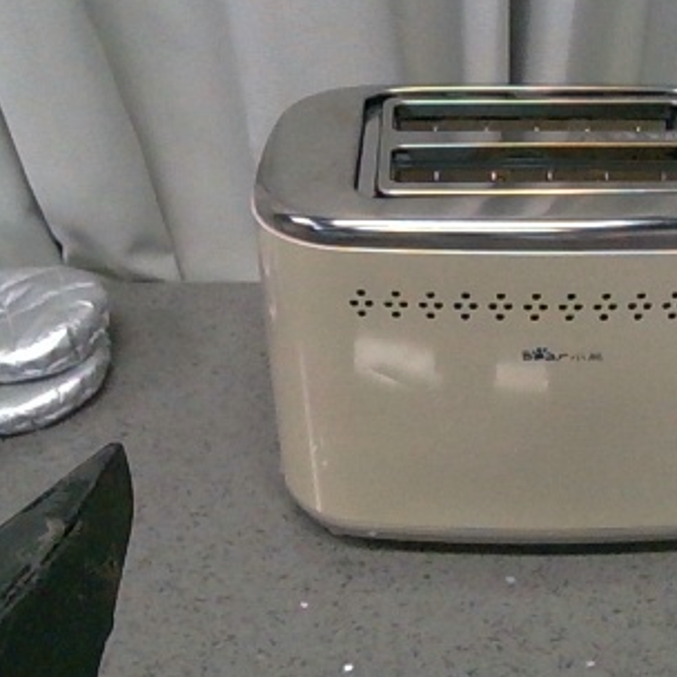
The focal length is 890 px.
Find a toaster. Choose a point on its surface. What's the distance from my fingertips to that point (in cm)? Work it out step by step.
Where the fingertips would meet: pixel (478, 468), depth ≈ 10.0 cm
Toaster: pixel (557, 315), depth ≈ 33.7 cm
Ahead = object depth - fingertip depth = 33.7 - 10.0 = 23.7 cm
Right of the fingertips ≈ 4.9 cm
Down from the fingertips ≈ -0.5 cm
Distance = √(ahead² + right² + down²) = √(23.7² + 4.9² + (-0.5)²) = 24.2 cm
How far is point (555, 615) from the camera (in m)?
0.387
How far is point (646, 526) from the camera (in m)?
0.402
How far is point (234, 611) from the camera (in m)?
0.389
